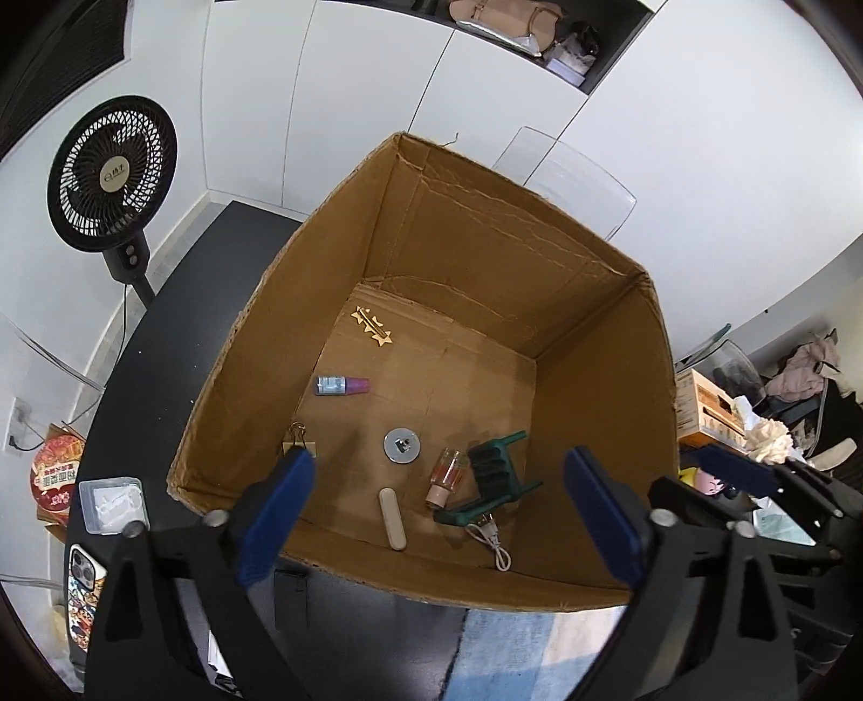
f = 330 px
What does the round metal disc at (399, 444) measure across, in millimeters? A rough figure will do. -> 38
Report the depth value at the cardboard box at (516, 322). Report lengths in millimeters. A rough figure will do. -> 403
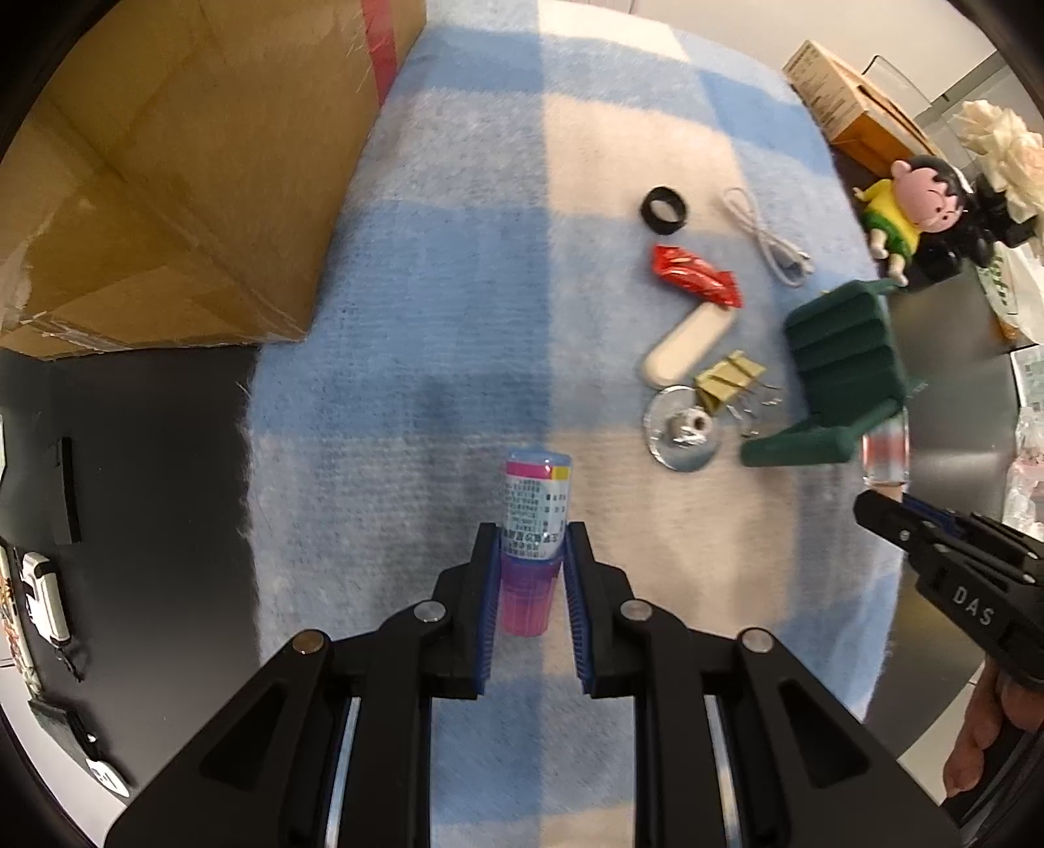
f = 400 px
What does the printed label at (534, 490) measure across, in millimeters? A rough figure will do. -> 17
Report the depth value at the printed label at (534, 490). Report lengths in millimeters. A rough figure will do. -> 108
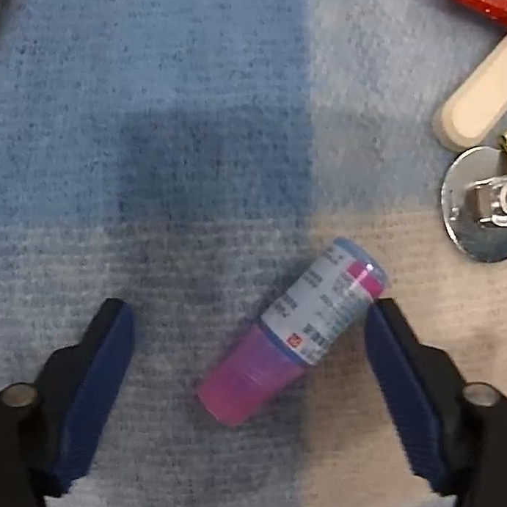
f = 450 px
Report the depth value at the printed label at (331, 295). Report lengths in millimeters. A rough figure will do. -> 107
